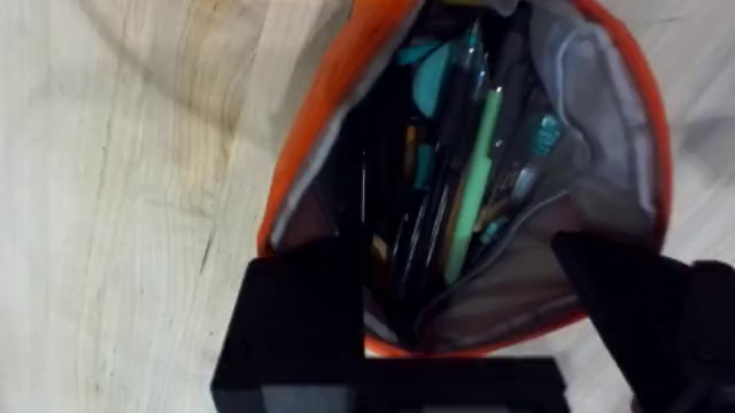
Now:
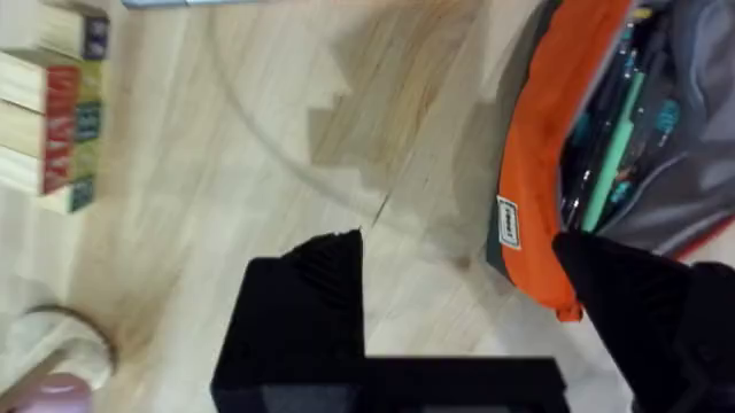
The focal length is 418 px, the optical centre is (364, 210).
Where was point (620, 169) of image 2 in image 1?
[486, 206]
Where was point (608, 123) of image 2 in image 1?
[457, 161]
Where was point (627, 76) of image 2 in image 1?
[477, 96]
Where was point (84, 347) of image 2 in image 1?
out of view
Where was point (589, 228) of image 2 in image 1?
[448, 281]
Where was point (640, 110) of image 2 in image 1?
[498, 143]
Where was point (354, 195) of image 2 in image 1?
[167, 244]
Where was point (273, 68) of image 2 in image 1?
out of view
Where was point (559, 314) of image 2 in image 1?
hidden
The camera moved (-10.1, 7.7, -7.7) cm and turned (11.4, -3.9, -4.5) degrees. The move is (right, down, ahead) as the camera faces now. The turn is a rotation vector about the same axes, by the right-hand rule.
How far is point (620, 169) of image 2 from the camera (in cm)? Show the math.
Match in image 1: (486, 206)
Lens distortion: small
Without the rotation = (486, 206) rotated by (-11.4, 3.9, 4.5) degrees = (517, 302)
Parallax in y = 302 − 169 = 133 px
Pixels from centre = 302 − 210 = 92 px
Depth = (focal length × move down − pixels from centre × move ahead) / parallax = (418 × 7.7 − 92 × (-7.7)) / 133 = (3218.6 − (-708.4)) / 133 = 3927 / 133 = 29.5 cm
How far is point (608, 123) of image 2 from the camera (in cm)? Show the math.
Match in image 1: (457, 161)
Lens distortion: small
Without the rotation = (457, 161) rotated by (-11.4, 3.9, 4.5) degrees = (488, 253)
Parallax in y = 253 − 123 = 130 px
Pixels from centre = 253 − 210 = 43 px
Depth = (focal length × move down − pixels from centre × move ahead) / parallax = (418 × 7.7 − 43 × (-7.7)) / 130 = (3218.6 − (-331.1)) / 130 = 3549.7 / 130 = 27.3 cm
